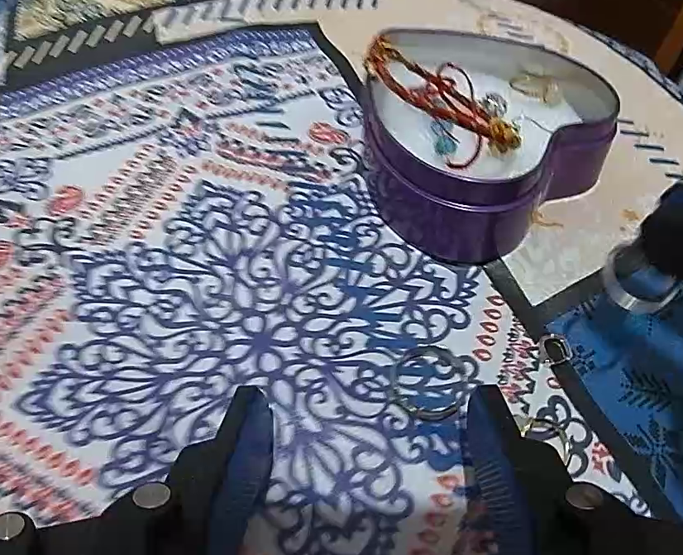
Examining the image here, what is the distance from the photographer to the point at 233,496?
3.47 inches

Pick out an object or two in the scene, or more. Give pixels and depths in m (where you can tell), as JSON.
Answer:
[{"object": "thin metal ring", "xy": [425, 384]}, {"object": "purple heart-shaped tin", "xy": [491, 161], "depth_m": 0.152}]

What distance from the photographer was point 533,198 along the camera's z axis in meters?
0.15

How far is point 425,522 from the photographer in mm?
115

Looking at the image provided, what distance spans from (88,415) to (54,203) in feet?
0.29

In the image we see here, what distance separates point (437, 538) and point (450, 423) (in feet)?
0.10

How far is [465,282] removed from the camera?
0.528ft

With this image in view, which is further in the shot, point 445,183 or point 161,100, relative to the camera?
point 161,100

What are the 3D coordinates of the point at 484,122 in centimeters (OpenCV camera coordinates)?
(5.1, -5.7, 17.4)

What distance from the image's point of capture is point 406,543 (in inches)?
4.41

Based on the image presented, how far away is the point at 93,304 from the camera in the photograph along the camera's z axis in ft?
0.48

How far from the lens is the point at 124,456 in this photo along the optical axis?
0.374 ft

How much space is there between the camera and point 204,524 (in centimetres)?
7.4

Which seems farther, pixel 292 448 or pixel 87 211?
pixel 87 211

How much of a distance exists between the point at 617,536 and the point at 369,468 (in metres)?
0.07

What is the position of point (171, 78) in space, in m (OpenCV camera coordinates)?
(-0.080, -0.091, 0.214)

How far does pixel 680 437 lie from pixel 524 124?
0.402 ft

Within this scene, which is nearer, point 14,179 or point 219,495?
point 219,495
